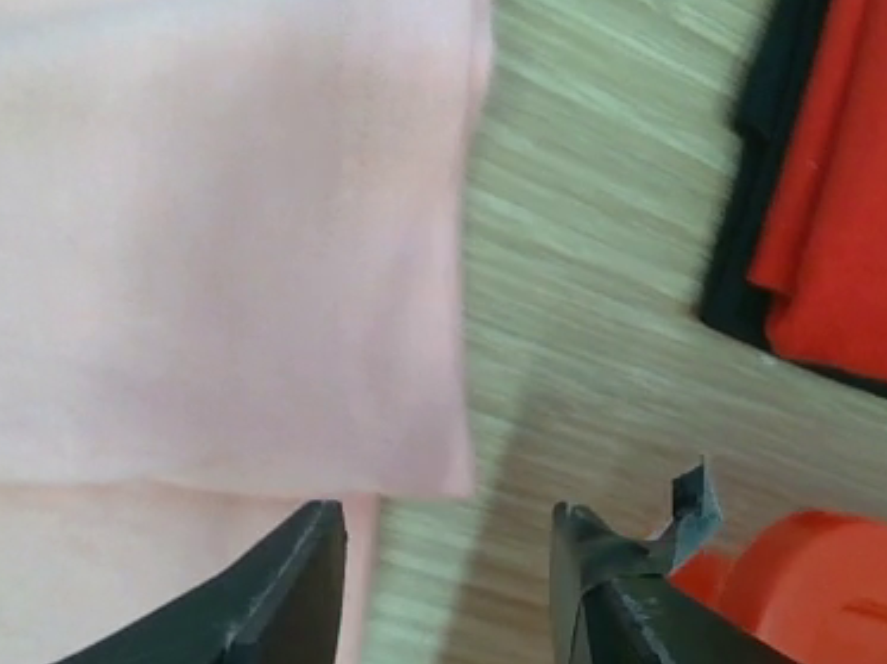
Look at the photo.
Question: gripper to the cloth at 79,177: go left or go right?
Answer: Left

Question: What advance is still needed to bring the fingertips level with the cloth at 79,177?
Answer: 2.8 inches

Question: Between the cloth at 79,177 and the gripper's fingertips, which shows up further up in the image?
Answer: The cloth at 79,177

